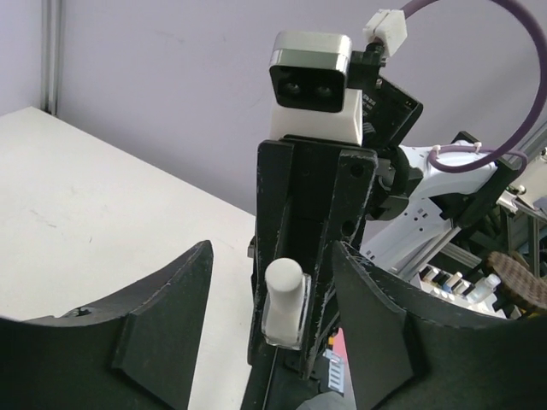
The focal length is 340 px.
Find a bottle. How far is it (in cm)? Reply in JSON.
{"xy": [485, 286], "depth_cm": 82.4}
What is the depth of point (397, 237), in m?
0.531
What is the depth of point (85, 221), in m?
0.617
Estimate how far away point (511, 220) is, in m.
2.110
